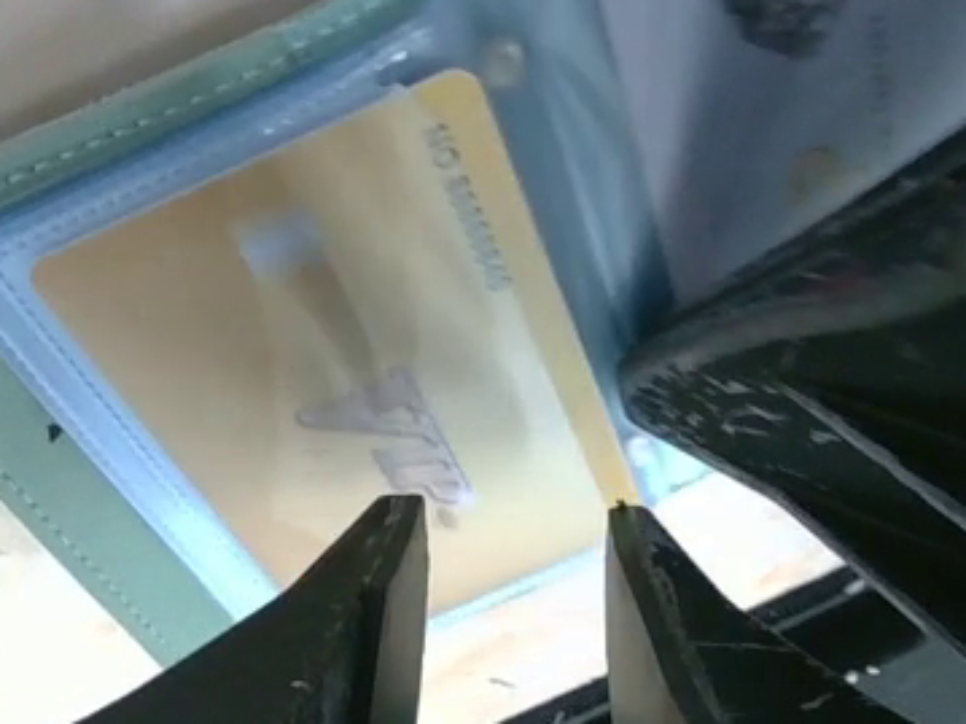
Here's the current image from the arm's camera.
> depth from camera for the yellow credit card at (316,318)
0.142 metres
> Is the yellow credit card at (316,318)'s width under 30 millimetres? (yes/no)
No
